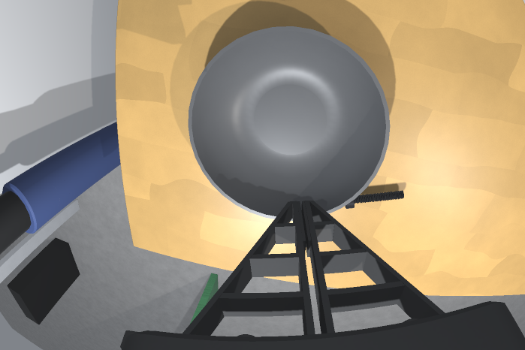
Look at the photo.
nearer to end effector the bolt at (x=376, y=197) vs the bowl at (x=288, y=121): the bowl
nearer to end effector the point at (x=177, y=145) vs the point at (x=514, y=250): the point at (x=177, y=145)
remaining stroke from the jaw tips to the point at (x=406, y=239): 10.5 centimeters
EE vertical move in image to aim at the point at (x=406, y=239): down
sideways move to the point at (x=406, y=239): right 12.7 centimeters
